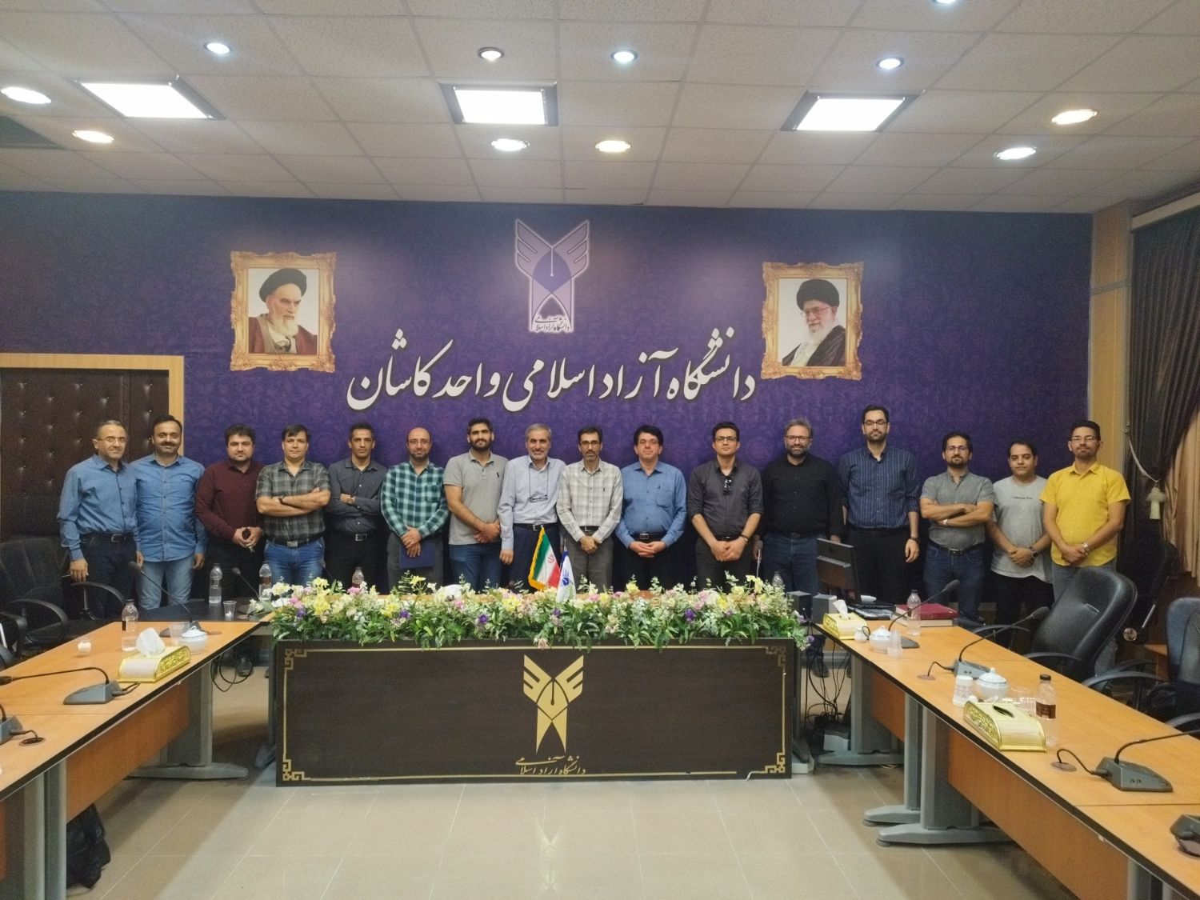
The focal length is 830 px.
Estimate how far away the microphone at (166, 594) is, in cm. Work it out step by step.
Edges: (138, 610), (209, 610)
True size parallel to the image plane ~ 33.9 cm
Apparent size = 209 - 138 = 71 px
Distance from the camera = focal length * true size / apparent size = 830 * 33.9 / 71 = 396.3 cm
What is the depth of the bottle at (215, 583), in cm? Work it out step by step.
Edges: (215, 565), (214, 607)
True size parallel to the image plane ~ 23.3 cm
Apparent size = sqrt((215 - 214)**2 + (607 - 565)**2) = 42 px
Distance from the camera = focal length * true size / apparent size = 830 * 23.3 / 42 = 460.5 cm
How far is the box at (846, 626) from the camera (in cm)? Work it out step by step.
Edges: (821, 624), (866, 624)
True size parallel to the image plane ~ 22.1 cm
Apparent size = 866 - 821 = 45 px
Distance from the camera = focal length * true size / apparent size = 830 * 22.1 / 45 = 407.6 cm
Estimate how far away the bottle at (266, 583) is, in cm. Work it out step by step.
Edges: (264, 561), (263, 599)
True size parallel to the image plane ~ 21.6 cm
Apparent size = sqrt((264 - 263)**2 + (599 - 561)**2) = 38 px
Distance from the camera = focal length * true size / apparent size = 830 * 21.6 / 38 = 471.8 cm
